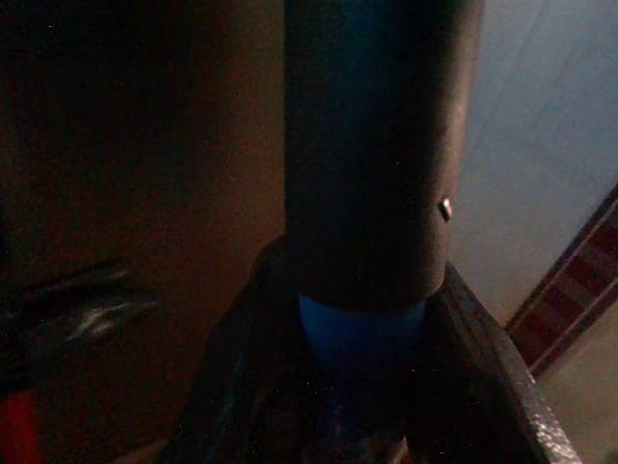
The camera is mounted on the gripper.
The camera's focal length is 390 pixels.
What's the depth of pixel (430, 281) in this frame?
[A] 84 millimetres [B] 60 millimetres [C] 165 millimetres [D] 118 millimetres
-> [B] 60 millimetres
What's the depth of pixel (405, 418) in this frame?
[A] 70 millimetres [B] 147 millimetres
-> [A] 70 millimetres
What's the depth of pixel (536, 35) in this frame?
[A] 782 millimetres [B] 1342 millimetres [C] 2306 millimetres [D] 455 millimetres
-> [D] 455 millimetres
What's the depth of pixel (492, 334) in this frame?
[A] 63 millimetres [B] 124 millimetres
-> [A] 63 millimetres
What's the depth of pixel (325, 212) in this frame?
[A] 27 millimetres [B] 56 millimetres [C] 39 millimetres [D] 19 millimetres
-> [B] 56 millimetres
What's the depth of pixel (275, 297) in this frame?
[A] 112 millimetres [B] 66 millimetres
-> [B] 66 millimetres
